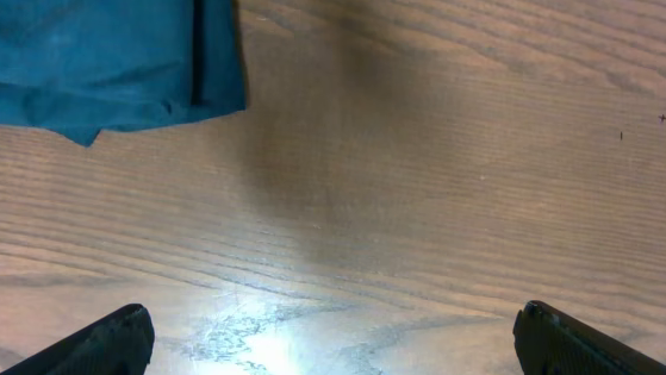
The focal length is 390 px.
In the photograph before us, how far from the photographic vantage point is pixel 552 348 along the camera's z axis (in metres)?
0.081

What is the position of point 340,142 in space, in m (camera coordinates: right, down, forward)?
(0.005, -0.032, 0.272)

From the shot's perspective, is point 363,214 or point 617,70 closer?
point 363,214

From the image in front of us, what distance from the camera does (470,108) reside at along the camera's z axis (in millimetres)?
282

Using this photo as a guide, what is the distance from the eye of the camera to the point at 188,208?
0.853ft

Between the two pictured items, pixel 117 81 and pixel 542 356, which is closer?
pixel 542 356

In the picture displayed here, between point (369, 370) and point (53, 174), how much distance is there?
24.9cm

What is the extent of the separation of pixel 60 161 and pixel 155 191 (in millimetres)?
65

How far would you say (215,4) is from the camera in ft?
0.786

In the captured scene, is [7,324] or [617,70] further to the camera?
[617,70]

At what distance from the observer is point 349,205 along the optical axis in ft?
0.884

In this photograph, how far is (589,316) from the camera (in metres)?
0.278

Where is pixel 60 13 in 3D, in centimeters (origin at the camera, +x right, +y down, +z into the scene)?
(-13.9, -8.8, 19.5)

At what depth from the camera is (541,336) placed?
0.085 metres

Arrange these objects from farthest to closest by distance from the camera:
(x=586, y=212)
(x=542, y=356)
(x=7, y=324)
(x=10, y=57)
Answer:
(x=586, y=212)
(x=7, y=324)
(x=10, y=57)
(x=542, y=356)

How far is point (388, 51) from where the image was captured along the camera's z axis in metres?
0.280

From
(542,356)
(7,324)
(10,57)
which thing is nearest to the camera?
(542,356)

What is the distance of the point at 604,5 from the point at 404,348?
30.3cm

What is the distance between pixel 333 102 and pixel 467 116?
0.324 feet

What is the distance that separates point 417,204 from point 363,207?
1.51 inches

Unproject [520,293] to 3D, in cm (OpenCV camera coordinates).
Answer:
(13.4, 7.6, 27.5)

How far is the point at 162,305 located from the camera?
25.4 centimetres

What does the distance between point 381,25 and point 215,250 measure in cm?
19.8
